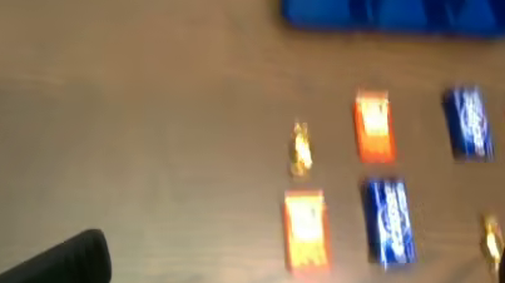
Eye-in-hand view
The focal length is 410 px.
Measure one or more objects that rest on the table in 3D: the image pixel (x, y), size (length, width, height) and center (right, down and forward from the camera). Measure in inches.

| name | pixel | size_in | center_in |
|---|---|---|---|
| blue snack packet | [387, 219] | [3.1, 1.6, 0.6] | [5.1, 3.1, 15.2] |
| blue snack packet | [469, 128] | [3.0, 1.7, 1.0] | [9.5, -0.7, 16.8] |

